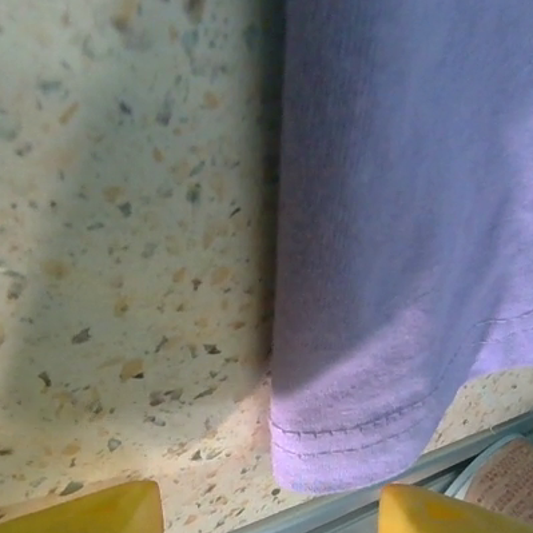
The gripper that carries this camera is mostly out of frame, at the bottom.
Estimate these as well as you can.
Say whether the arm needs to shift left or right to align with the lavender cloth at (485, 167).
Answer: right
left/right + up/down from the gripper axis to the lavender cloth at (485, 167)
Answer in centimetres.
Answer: right: 4 cm / up: 6 cm
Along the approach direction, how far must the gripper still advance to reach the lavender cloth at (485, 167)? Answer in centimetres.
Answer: 2 cm
